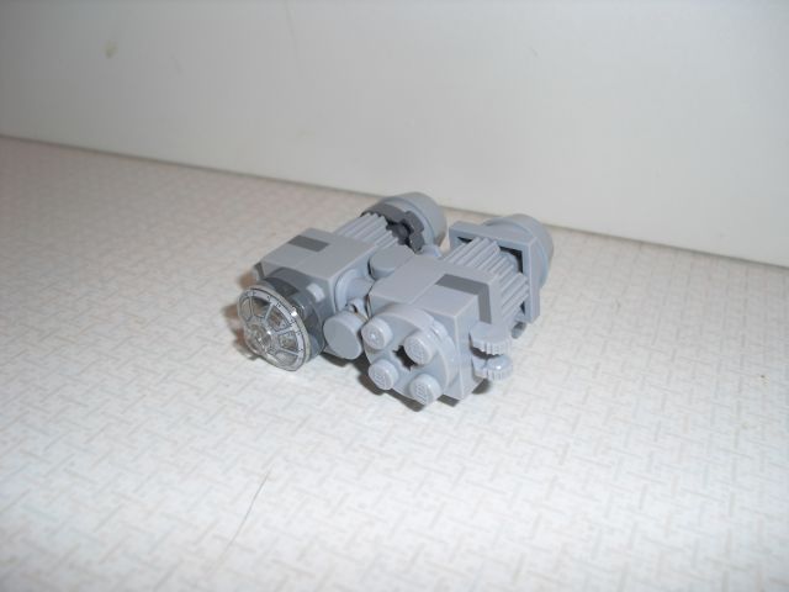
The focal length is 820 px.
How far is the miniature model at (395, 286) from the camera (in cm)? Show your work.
Endpoints: (237, 300), (540, 298)
Real size ≈ 5.5 cm
Size in pixels = √((540 - 237)² + (300 - 298)²) = 303 px
Depth = focal length × real size / size in pixels = 820 × 5.5 / 303 = 14.9 cm
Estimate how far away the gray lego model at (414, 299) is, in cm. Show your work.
Endpoints: (236, 303), (540, 303)
Real size ≈ 5.6 cm
Size in pixels = 540 - 236 = 304 px
Depth = focal length × real size / size in pixels = 820 × 5.6 / 304 = 15.1 cm
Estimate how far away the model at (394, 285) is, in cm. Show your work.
Endpoints: (238, 299), (539, 299)
Real size ≈ 5.5 cm
Size in pixels = 539 - 238 = 301 px
Depth = focal length × real size / size in pixels = 820 × 5.5 / 301 = 15.0 cm
